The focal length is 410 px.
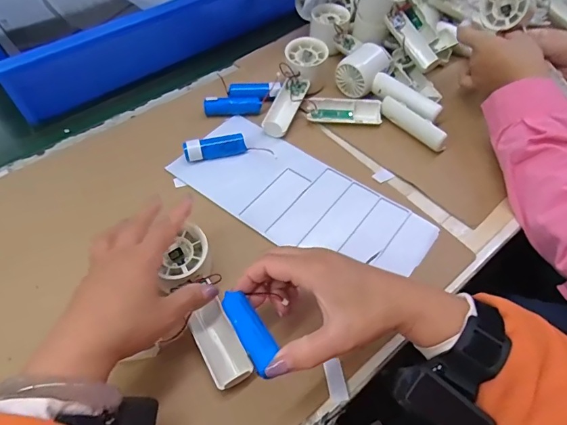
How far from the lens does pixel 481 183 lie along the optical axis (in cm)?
49.5

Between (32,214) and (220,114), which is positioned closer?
(32,214)

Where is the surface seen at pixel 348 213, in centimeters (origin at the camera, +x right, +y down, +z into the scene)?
(7.2, 0.1, 45.9)

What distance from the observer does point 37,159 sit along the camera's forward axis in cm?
50.2

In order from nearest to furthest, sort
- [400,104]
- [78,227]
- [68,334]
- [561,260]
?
[68,334]
[561,260]
[78,227]
[400,104]

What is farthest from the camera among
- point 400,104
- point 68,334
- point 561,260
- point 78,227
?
point 400,104

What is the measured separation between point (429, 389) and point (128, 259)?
0.24 metres

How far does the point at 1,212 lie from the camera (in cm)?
45.5

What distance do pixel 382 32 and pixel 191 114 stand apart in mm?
293

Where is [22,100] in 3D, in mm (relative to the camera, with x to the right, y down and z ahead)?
(-321, -138, 510)

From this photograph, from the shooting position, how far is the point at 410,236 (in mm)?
442

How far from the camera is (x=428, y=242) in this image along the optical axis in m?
0.44

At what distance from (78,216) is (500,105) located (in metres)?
0.50

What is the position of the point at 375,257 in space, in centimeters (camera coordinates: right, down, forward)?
(9.5, 4.7, 42.9)

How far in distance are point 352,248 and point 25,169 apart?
393 millimetres

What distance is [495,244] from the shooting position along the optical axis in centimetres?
44.1

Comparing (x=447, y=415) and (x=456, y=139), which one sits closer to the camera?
(x=447, y=415)

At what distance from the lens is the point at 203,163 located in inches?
19.42

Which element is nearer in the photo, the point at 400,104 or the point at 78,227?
the point at 78,227

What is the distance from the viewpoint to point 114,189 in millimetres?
495

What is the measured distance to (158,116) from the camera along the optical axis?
55.3 centimetres

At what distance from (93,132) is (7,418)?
1.266 ft

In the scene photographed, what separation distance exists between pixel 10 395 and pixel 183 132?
378mm
